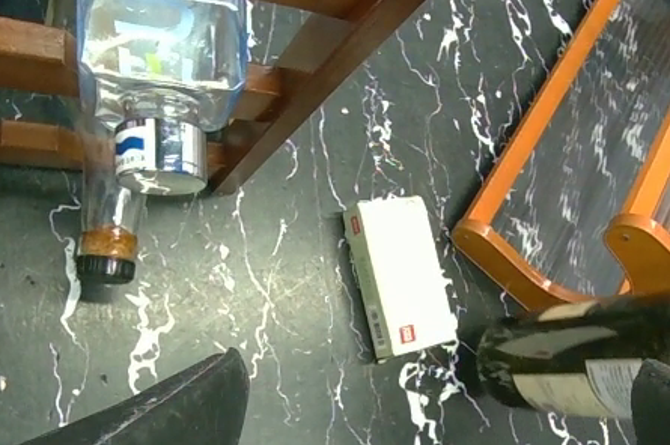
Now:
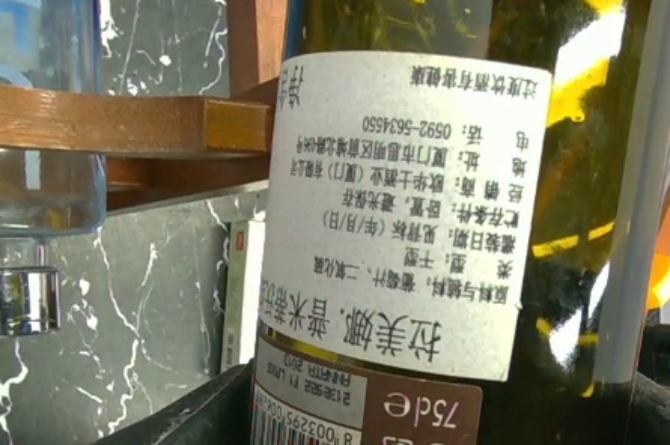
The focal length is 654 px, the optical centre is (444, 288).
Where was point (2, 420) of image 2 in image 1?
[151, 364]
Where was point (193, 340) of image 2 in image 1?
[316, 310]
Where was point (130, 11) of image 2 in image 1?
[267, 25]
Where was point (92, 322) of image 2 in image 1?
[230, 284]
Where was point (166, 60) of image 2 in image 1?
hidden
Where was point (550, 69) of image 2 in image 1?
out of view
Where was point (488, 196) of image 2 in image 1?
out of view
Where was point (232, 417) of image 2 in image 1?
on the gripper
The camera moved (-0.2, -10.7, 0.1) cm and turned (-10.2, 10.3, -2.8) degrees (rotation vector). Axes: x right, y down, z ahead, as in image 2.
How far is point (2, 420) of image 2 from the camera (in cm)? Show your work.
Match in image 1: (151, 364)
Lens distortion: too large to triangulate
Estimated depth ≈ 36.5 cm
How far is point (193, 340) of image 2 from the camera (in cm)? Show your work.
Match in image 1: (316, 310)
Lens distortion: small
Corrected for the turn = (316, 310) rotated by (10.2, -10.3, 2.8) degrees = (188, 181)
Parallax in y = 181 - 340 = -159 px
Pixels from centre = 181 - 288 = -107 px
Depth = (focal length · move down - pixels from centre · move ahead) / parallax = (654 · (-10.7) - (-107) · 0.1) / (-159) = (-6997.8 - (-10.7)) / (-159) = -6987.1 / (-159) = 43.9 cm
